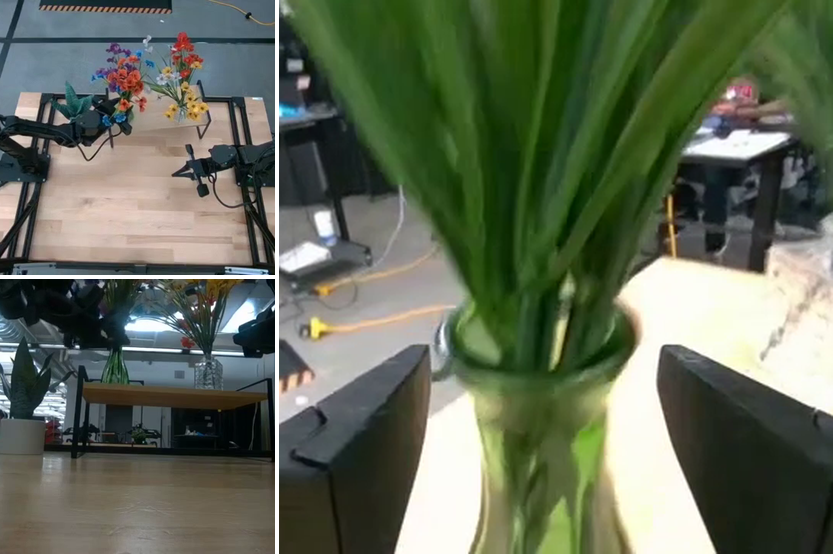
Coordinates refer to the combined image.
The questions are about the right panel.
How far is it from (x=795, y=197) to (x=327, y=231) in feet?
9.62

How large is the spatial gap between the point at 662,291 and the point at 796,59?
210 mm

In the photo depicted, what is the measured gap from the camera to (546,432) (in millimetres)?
102

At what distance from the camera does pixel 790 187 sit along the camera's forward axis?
2917 millimetres

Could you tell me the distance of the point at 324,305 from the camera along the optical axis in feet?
9.16

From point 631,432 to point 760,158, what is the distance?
5.571 ft

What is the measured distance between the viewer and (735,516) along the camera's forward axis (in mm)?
81

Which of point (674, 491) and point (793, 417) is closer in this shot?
point (793, 417)

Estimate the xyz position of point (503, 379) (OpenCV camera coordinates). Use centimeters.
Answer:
(-1.1, 2.0, 9.7)

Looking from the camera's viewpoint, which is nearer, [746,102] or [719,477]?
[719,477]

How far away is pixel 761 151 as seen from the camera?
1.77 meters

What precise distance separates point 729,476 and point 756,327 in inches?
10.61

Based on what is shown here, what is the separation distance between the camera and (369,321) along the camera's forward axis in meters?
2.63

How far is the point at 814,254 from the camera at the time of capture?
257 millimetres

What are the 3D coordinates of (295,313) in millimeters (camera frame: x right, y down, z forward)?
(-1521, 212, 2719)

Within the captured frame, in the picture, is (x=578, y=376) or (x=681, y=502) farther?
(x=681, y=502)

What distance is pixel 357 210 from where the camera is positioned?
4.30 meters
